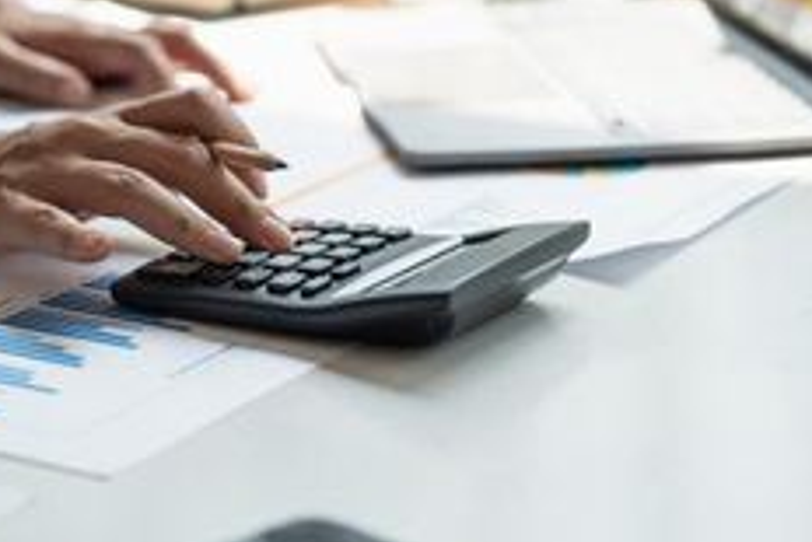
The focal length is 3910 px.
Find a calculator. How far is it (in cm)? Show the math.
Pixel: (362, 281)
Edge pixels: (117, 298), (586, 239)
Apparent size = √((586 - 117)² + (298 - 239)²) = 473 px
Actual size ≈ 16.1 cm
Distance = focal length · actual size / apparent size = 3910 · 16.1 / 473 = 133.1 cm
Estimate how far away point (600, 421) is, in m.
1.25
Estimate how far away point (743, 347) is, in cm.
131.4
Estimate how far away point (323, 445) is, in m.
1.22
